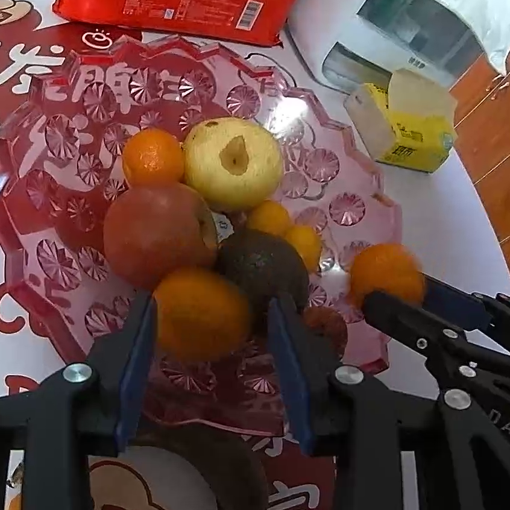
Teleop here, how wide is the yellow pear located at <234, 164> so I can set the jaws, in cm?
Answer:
6.7 centimetres
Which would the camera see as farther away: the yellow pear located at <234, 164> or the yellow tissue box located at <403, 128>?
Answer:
the yellow tissue box
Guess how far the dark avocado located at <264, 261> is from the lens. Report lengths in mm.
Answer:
198 millimetres
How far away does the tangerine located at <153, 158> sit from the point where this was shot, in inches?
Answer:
9.0 inches
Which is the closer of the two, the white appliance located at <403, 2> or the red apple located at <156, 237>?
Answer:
the red apple
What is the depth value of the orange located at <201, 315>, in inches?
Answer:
6.2 inches
